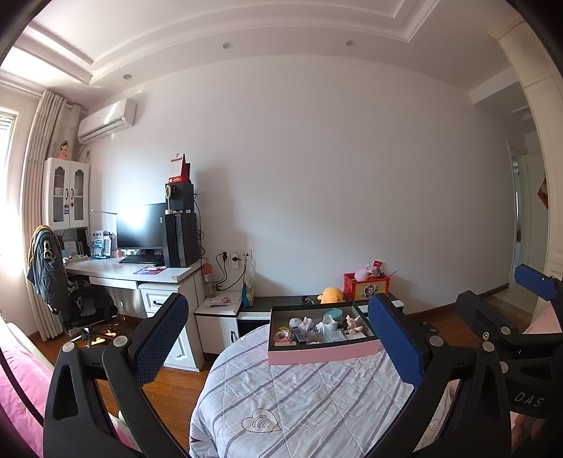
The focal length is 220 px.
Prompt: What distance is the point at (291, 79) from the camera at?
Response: I'd estimate 1.61 m.

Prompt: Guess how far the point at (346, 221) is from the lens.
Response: Maybe 1.67 m.

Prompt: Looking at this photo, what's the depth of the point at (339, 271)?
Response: 1.69 m, roughly.

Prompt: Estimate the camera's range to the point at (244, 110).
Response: That's 1.64 m.

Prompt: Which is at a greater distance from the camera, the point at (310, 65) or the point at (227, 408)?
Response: the point at (310, 65)

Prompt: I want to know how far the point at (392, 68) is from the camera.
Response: Looks like 1.56 m.

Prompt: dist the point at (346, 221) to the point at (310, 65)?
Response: Approximately 1.51 m.

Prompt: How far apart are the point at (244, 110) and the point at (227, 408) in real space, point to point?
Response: The distance is about 1.92 m.

